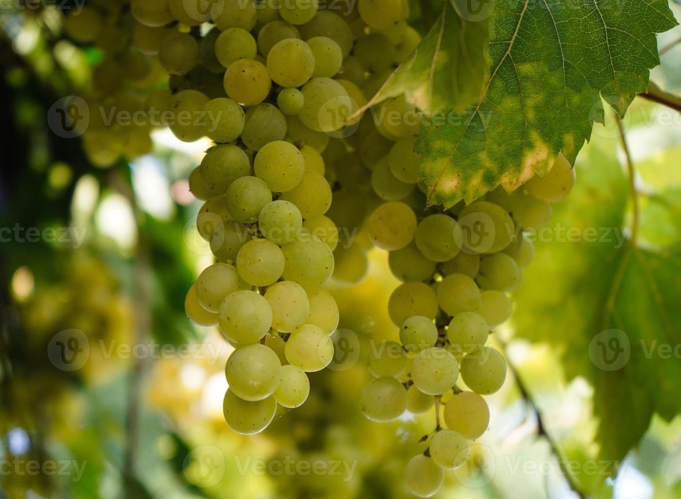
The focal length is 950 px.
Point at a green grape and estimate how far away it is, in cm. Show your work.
Position in the image: (253, 372)
Edge pixels: (245, 399), (260, 344)
Apparent size = sqrt((260 - 245)^2 + (399 - 344)^2) = 57 px
Actual size: about 1.5 cm
Distance = focal length * actual size / apparent size = 950 * 1.5 / 57 = 25.0 cm
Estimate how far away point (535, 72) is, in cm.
30.4
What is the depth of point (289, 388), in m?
0.269
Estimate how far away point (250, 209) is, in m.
0.279
